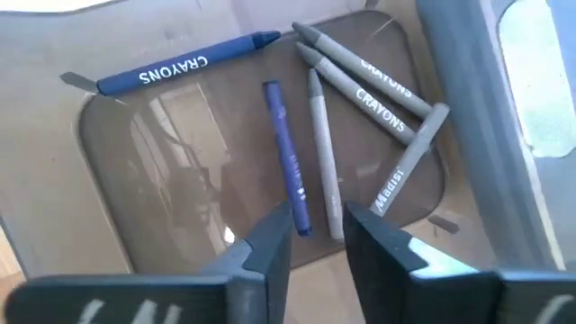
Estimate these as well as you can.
**Robot, how far are your fingertips from the grey crayon at x=337, y=52?**
81 millimetres

**What two moves in the plane perpendicular to the gripper's axis would put the TCP in line with the blue crayon at x=178, y=66?**
64 millimetres to the left and 50 millimetres up

**What's the horizontal offset of the grey stick at x=333, y=201 from the tool tip in this view?**
9 millimetres to the right

